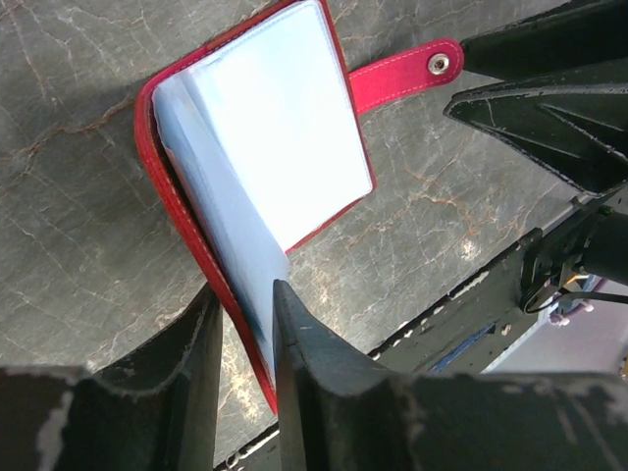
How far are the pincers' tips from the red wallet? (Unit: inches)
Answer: About 5.6 inches.
